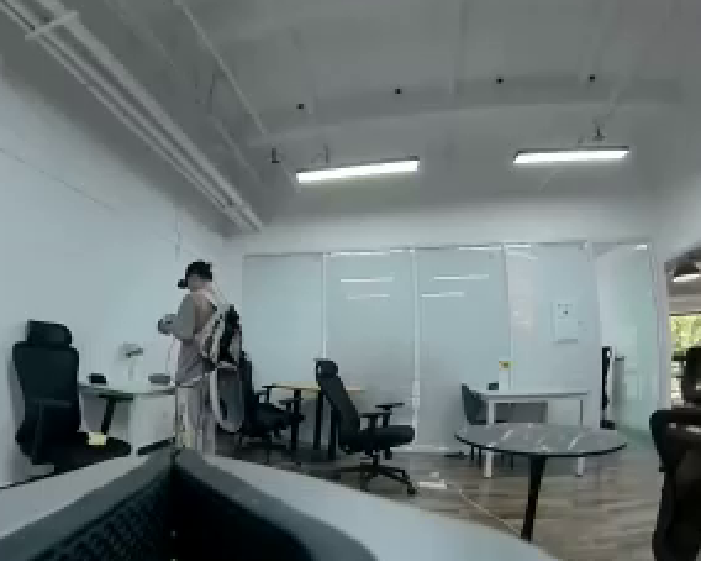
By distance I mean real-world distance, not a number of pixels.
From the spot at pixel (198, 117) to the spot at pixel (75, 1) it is 1.94 meters.
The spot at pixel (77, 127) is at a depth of 2.00 meters.
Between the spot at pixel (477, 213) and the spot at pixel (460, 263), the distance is 0.65 meters.
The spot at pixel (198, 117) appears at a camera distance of 3.69 meters.
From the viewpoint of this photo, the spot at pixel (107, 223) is 2.36 meters away.
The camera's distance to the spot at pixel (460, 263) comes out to 4.70 meters.
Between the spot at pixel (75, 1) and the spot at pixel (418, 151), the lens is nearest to the spot at pixel (75, 1).
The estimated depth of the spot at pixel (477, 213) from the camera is 4.80 meters.
